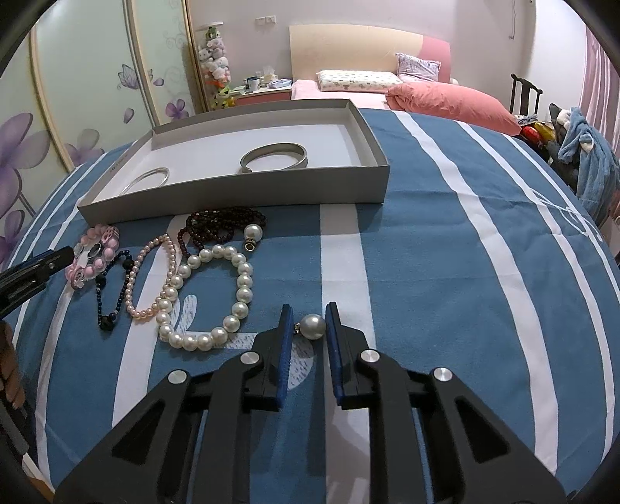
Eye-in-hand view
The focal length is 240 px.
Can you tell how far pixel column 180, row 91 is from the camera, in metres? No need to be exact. 1.40 m.
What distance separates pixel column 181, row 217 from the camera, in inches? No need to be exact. 7 in.
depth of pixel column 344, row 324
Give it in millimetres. 126 mm.
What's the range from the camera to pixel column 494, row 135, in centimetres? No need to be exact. 32 cm.
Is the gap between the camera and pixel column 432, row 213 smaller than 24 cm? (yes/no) Yes.
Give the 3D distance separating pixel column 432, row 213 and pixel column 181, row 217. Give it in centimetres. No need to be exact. 21 cm.
